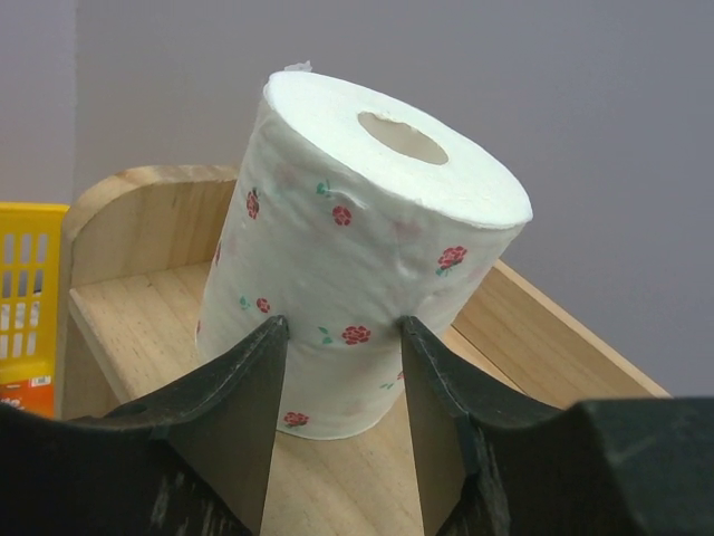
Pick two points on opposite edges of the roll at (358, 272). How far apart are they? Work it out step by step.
True size ≈ 8.8 cm
Edges: (238, 183), (438, 332)
Apparent size = √((438 - 238)² + (332 - 183)²) = 249 px
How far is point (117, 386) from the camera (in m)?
0.175
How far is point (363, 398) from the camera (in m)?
0.174
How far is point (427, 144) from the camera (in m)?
0.164
